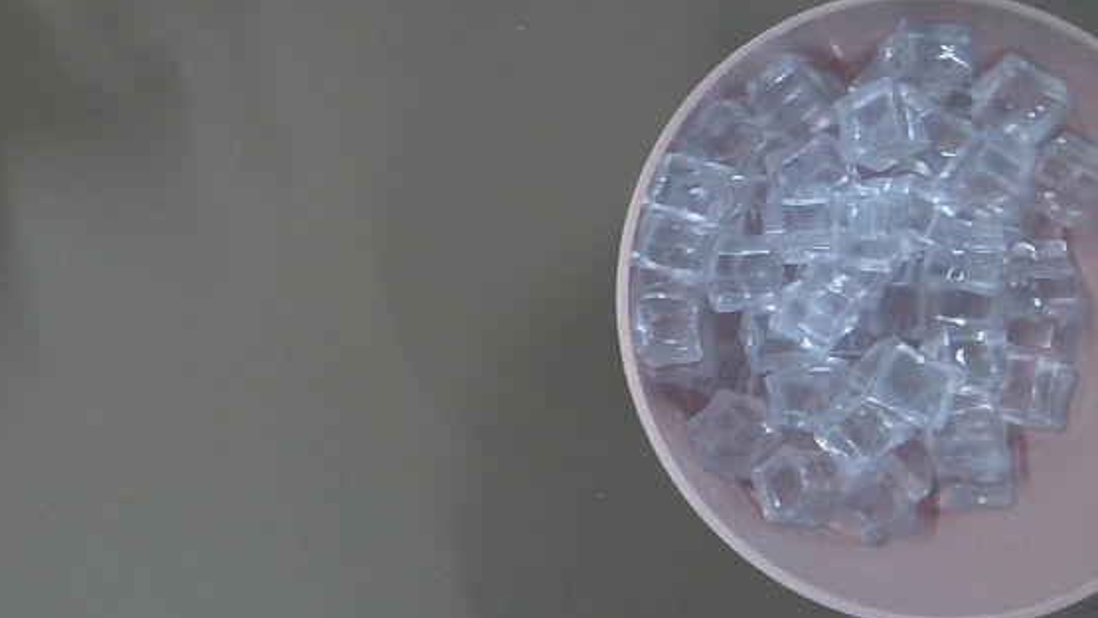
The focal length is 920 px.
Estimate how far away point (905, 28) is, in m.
0.31
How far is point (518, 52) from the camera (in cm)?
39.3
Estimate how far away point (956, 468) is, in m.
0.32
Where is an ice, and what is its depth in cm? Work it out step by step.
Pixel: (1021, 99)
Opposite edges: (980, 78), (1059, 124)
Size in pixels = √((1059 − 980)² + (124 − 78)²) = 91 px
True size ≈ 3.3 cm
Depth = focal length × true size ÷ size in pixels = 920 × 3.3 ÷ 91 = 33.4 cm
